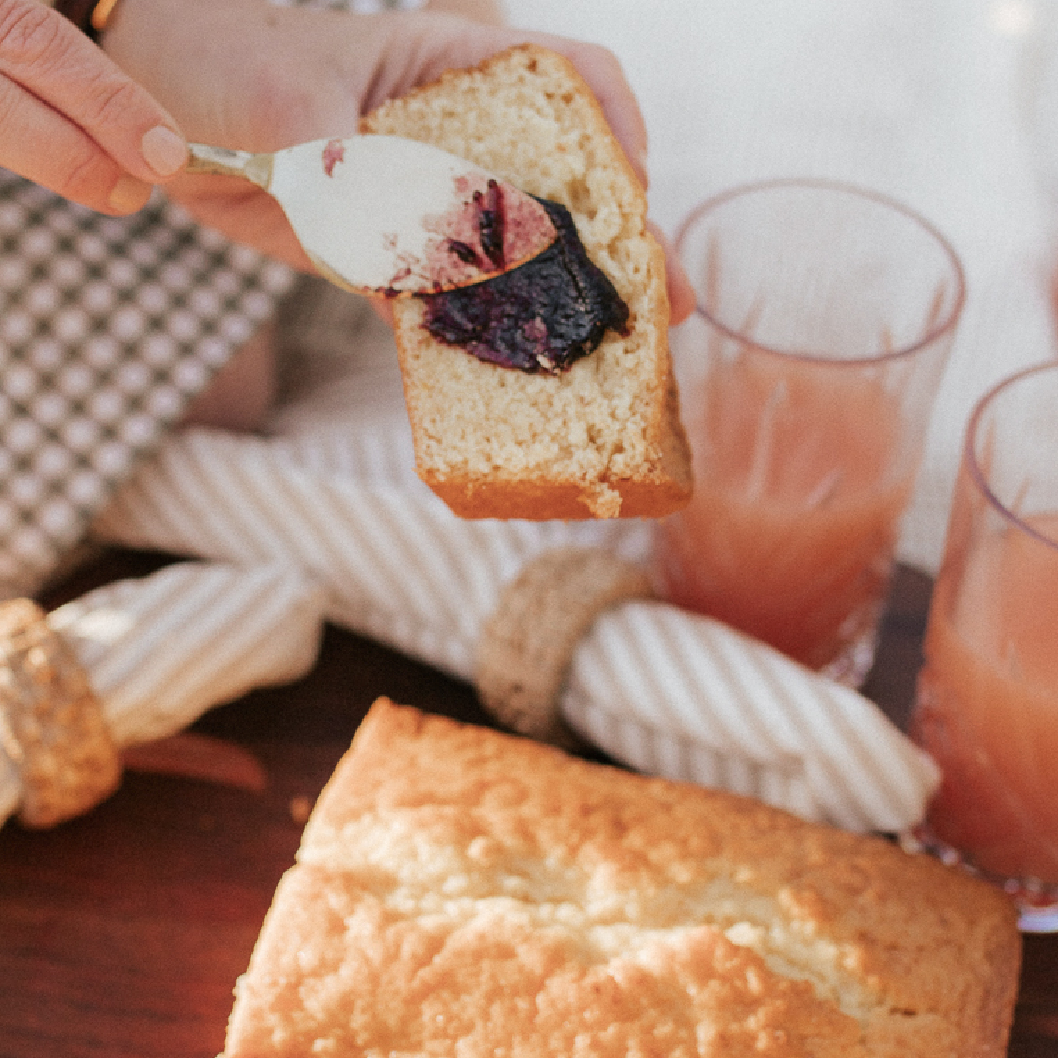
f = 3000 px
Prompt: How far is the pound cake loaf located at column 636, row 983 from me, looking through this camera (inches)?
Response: 26.0 in.

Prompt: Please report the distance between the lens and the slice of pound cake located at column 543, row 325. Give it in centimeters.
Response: 67.4 cm.

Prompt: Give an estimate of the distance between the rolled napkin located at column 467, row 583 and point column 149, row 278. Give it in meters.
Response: 0.129 m.

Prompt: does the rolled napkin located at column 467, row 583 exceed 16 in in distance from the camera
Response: Yes.

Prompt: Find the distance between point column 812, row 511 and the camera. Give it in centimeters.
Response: 74.6 cm.

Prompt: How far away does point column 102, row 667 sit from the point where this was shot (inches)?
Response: 29.9 in.

